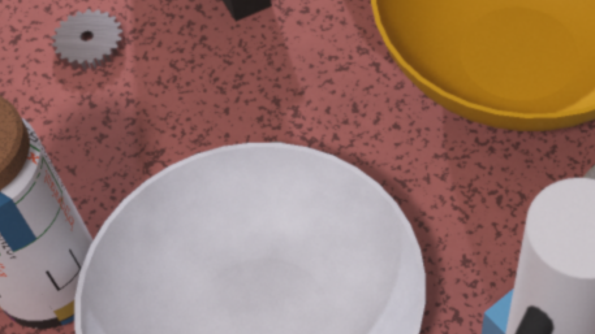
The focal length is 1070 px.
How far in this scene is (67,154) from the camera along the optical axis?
689 mm

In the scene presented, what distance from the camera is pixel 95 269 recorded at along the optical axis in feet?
1.952

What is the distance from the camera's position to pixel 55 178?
21.61 inches

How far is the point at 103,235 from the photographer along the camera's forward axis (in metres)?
0.601
